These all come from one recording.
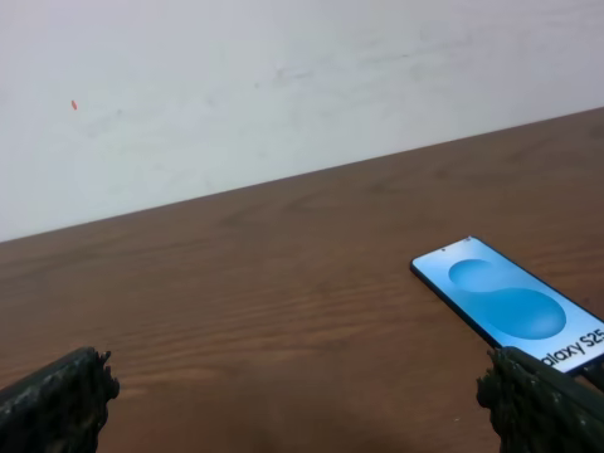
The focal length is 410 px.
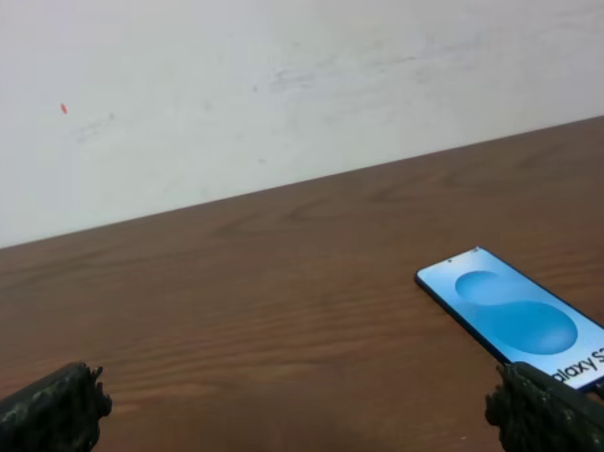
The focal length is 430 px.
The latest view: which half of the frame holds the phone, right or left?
right

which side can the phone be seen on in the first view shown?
right

